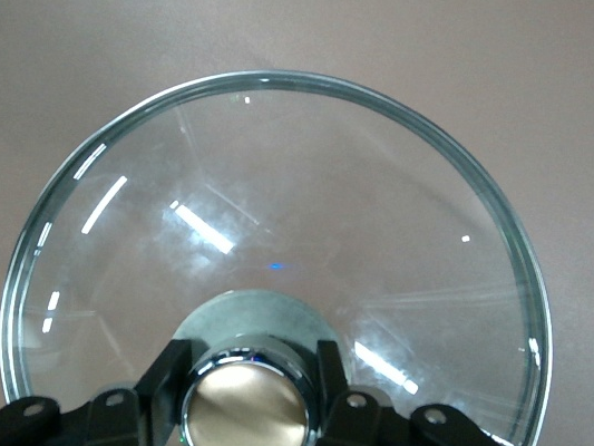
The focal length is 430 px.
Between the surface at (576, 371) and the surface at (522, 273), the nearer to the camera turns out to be the surface at (522, 273).
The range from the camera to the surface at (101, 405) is 112 mm.
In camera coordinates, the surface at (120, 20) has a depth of 332 mm.
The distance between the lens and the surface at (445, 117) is 325 mm.
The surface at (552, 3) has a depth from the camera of 310 mm.
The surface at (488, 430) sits 300 mm from the camera.
